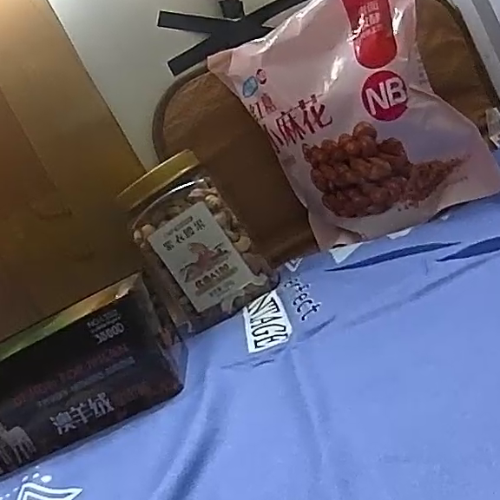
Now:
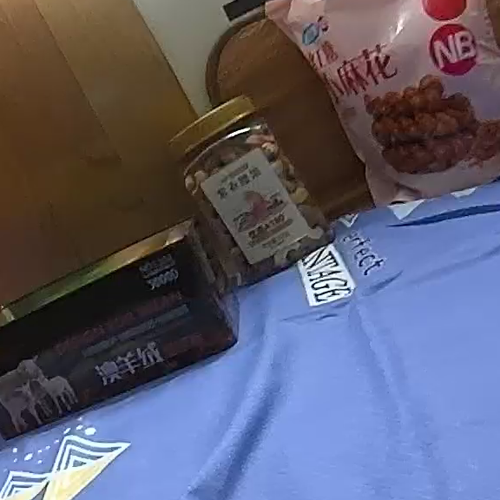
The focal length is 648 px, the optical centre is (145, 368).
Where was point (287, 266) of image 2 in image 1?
[233, 313]
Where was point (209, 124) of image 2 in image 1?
[155, 179]
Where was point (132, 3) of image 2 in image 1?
[80, 62]
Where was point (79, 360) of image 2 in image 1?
[35, 411]
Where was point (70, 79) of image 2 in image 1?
[23, 139]
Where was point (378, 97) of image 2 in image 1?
[315, 145]
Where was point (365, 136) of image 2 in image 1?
[306, 183]
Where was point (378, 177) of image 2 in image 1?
[320, 221]
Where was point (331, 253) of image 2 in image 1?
[273, 299]
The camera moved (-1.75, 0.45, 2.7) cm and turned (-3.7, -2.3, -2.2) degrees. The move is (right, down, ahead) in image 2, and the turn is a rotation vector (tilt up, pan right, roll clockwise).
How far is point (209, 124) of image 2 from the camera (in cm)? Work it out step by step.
Same point in image 1: (155, 179)
Lens distortion: too large to triangulate
Depth ≈ 53.2 cm
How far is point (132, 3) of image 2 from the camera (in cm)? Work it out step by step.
Same point in image 1: (80, 62)
Lens distortion: too large to triangulate
Depth ≈ 55.9 cm
